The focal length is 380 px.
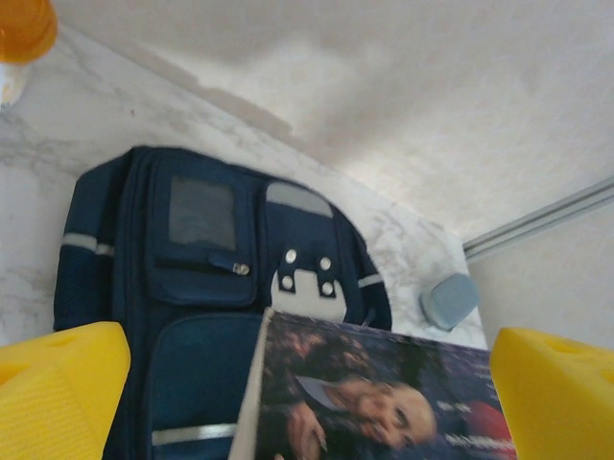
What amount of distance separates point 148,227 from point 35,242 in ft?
0.342

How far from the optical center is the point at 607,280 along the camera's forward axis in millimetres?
708

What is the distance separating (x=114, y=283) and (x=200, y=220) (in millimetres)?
109

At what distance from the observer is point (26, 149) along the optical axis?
15.03 inches

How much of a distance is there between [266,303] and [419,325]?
37.4cm

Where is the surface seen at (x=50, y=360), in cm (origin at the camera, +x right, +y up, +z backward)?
(-4.9, -2.6, -7.1)

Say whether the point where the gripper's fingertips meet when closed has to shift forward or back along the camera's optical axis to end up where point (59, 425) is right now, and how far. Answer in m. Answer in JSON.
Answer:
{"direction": "back", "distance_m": 0.024}

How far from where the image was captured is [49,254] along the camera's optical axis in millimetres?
354

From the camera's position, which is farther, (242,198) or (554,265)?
(554,265)

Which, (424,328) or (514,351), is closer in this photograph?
(514,351)

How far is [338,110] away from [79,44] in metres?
0.364

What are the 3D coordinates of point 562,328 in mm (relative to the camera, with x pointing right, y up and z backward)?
(513, -200, -742)

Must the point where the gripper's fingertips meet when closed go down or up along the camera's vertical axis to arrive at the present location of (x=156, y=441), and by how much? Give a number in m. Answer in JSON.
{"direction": "down", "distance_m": 0.136}

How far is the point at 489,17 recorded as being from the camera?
45.9 centimetres

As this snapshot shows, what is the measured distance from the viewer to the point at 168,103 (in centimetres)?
52.7

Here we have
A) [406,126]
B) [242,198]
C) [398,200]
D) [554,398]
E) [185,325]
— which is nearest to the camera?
[554,398]

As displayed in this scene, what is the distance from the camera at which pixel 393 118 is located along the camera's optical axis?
0.604 meters

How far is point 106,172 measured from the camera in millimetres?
375

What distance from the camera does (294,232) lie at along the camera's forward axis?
18.92 inches

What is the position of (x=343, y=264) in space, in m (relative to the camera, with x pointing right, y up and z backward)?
(0.053, -0.049, -0.518)

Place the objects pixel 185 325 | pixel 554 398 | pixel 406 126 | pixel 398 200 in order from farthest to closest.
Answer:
1. pixel 398 200
2. pixel 406 126
3. pixel 185 325
4. pixel 554 398

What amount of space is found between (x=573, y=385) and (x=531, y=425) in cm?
1.9

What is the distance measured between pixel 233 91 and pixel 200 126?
0.075 meters

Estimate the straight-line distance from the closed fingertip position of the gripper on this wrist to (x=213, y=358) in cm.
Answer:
27.9

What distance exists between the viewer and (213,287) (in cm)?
37.7

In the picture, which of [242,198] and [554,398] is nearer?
[554,398]

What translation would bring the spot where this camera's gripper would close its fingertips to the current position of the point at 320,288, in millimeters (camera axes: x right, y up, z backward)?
(18, -46, -375)
